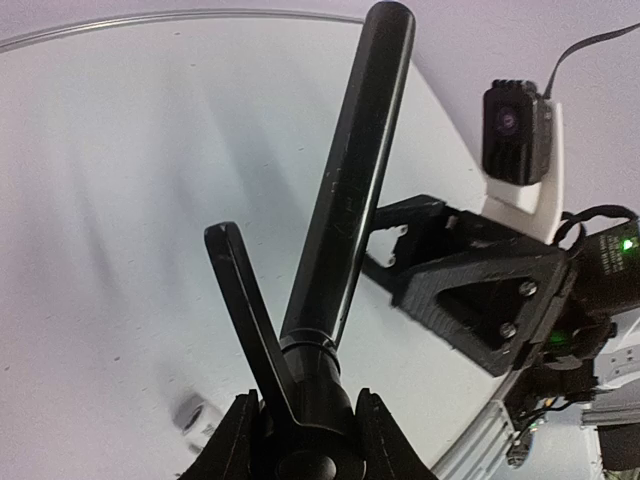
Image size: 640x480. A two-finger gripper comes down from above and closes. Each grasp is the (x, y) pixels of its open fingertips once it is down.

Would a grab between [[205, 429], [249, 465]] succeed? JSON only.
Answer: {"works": false, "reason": "finger_hits_object"}

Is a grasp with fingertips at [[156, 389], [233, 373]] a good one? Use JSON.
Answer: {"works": false, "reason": "misses"}

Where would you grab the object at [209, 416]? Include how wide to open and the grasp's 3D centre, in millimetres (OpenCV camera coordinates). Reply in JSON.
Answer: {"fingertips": [[184, 402], [213, 431]], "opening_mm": 36, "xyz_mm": [-98, 160, 256]}

